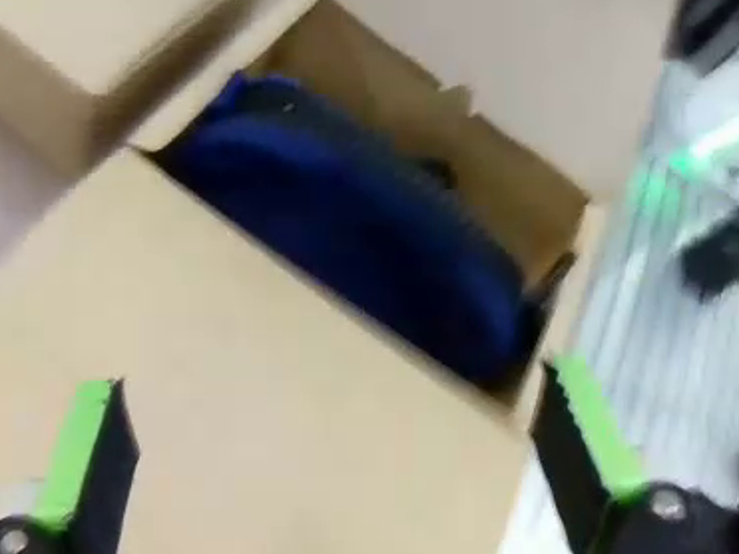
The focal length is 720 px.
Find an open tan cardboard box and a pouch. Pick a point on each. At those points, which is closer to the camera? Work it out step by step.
Open tan cardboard box: pixel (259, 447), depth ≈ 27.8 cm
Pouch: pixel (339, 218), depth ≈ 35.7 cm
Depths: 27.8 < 35.7
Closer: open tan cardboard box
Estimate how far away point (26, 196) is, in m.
0.389
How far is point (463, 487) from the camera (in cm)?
29.5
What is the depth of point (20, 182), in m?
0.392
